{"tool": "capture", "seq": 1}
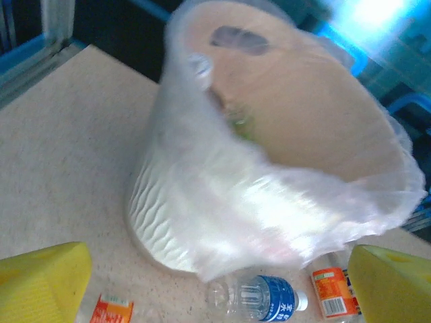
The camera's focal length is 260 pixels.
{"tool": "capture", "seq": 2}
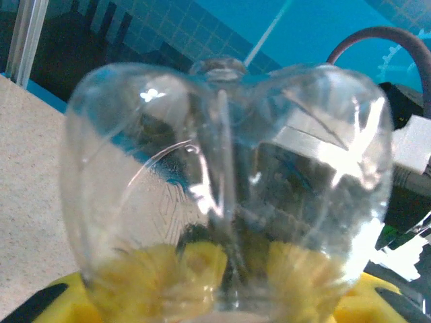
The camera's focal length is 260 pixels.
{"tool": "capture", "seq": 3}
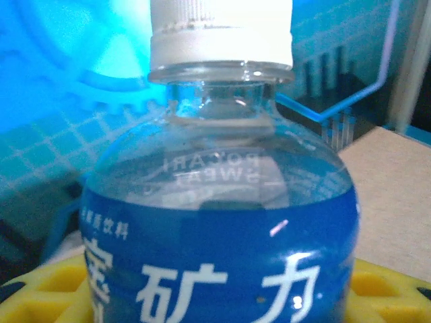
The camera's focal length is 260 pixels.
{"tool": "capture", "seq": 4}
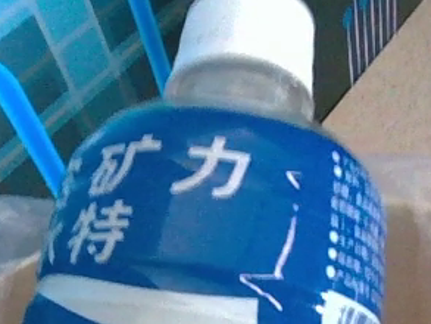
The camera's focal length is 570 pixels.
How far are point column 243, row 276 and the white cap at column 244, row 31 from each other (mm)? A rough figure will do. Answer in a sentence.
The white cap at column 244, row 31 lies at a distance from point column 243, row 276 of about 56 mm.
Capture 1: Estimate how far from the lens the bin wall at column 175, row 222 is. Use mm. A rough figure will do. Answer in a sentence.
The bin wall at column 175, row 222 sits 184 mm from the camera.
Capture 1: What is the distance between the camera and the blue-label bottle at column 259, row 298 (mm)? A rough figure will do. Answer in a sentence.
From the lens, the blue-label bottle at column 259, row 298 is about 372 mm away.
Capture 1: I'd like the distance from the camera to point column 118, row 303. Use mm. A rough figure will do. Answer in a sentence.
The depth of point column 118, row 303 is 302 mm.
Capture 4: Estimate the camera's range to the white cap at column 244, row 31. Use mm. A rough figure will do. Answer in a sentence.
Relative to the camera, the white cap at column 244, row 31 sits at a depth of 125 mm.
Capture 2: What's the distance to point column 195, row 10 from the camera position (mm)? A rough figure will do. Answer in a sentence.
Seen from the camera, point column 195, row 10 lies at a depth of 583 mm.
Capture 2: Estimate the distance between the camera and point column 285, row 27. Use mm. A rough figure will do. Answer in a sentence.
The image puts point column 285, row 27 at a depth of 568 mm.
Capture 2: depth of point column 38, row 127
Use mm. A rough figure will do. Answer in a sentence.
The image puts point column 38, row 127 at a depth of 604 mm.
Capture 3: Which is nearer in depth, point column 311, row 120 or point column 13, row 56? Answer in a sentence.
Out of point column 311, row 120 and point column 13, row 56, closest to the camera is point column 13, row 56.
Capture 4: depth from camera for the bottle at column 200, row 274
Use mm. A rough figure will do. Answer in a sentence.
The scene depth at the bottle at column 200, row 274 is 91 mm.
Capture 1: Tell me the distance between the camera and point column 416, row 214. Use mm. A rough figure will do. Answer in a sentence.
The camera sees point column 416, row 214 at a depth of 706 mm.
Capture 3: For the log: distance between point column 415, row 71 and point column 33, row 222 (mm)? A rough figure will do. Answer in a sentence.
Going straight from point column 415, row 71 to point column 33, row 222 covers 866 mm.
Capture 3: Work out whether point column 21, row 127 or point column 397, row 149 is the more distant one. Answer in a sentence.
For point column 21, row 127 versus point column 397, row 149, the deeper object is point column 397, row 149.
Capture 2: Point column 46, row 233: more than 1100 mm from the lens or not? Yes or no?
No.
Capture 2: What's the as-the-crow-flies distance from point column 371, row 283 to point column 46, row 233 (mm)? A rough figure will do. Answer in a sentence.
The 3D distance between point column 371, row 283 and point column 46, row 233 comes to 504 mm.
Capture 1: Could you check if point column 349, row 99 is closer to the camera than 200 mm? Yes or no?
No.
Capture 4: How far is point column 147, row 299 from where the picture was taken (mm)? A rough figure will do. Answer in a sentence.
The range from the camera to point column 147, row 299 is 90 mm.
